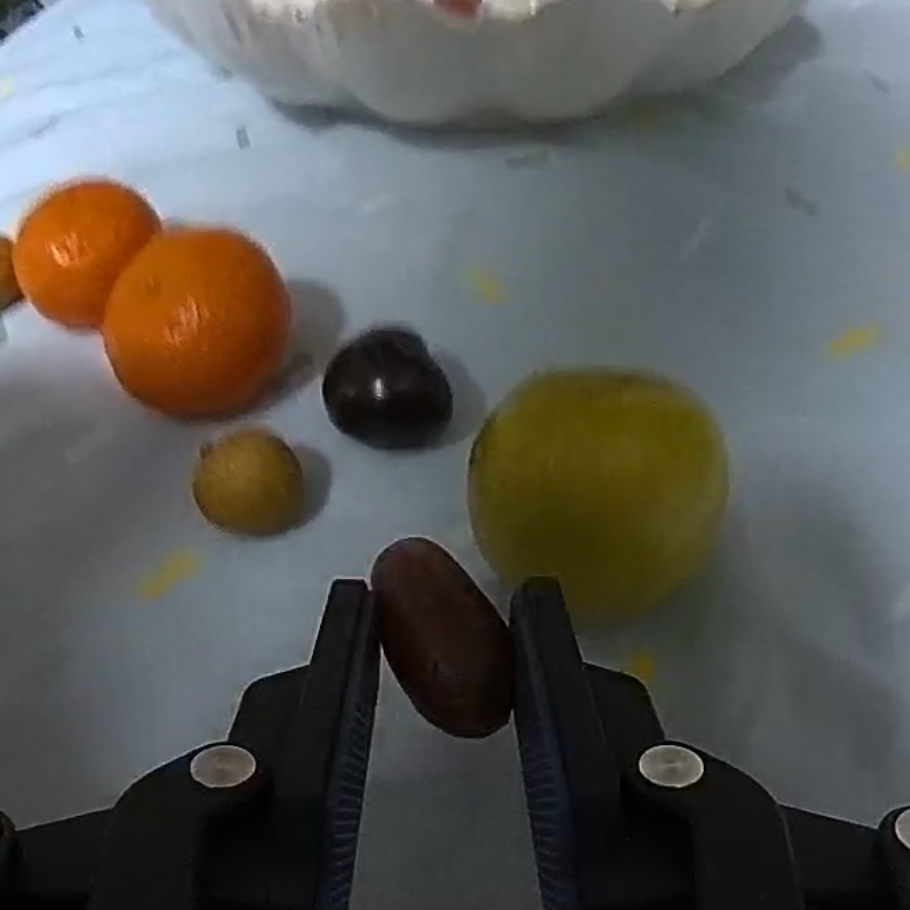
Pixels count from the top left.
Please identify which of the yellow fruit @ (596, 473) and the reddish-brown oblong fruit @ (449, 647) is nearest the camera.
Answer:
reddish-brown oblong fruit
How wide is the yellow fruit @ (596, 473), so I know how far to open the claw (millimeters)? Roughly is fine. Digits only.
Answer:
45
